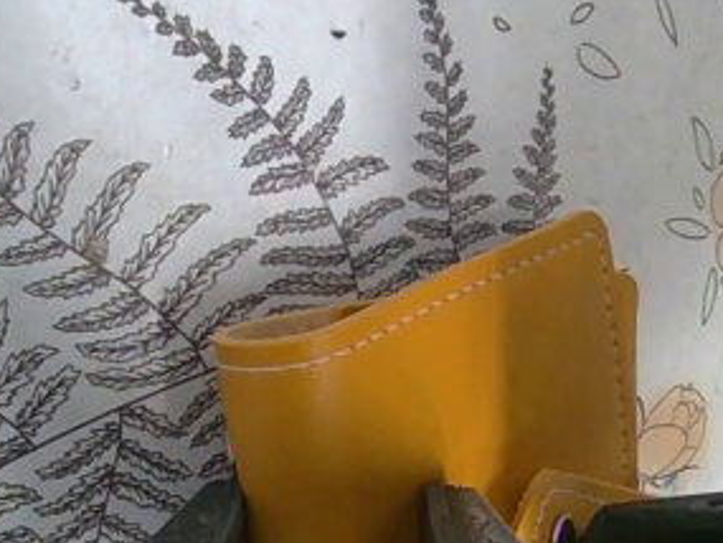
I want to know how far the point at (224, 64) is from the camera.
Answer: It's about 142 mm away.
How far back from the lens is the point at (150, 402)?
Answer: Roughly 142 mm from the viewpoint.
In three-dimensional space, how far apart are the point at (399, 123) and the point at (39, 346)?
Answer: Around 59 mm, point to point.
